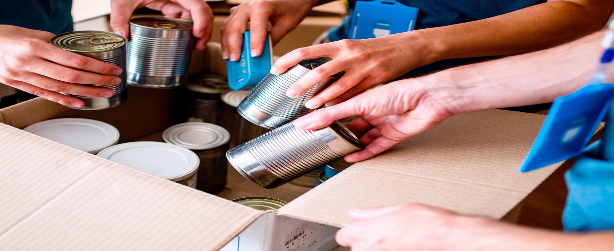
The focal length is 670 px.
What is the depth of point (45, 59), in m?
0.617
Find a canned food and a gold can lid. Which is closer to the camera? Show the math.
Canned food: at (291, 153), depth ≈ 59.3 cm
Gold can lid: at (88, 41), depth ≈ 65.9 cm
Comparison: 59.3 < 65.9
Answer: canned food
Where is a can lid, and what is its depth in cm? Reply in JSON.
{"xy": [155, 158], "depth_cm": 65.7}
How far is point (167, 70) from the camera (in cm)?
72.2
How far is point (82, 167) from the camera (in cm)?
53.7
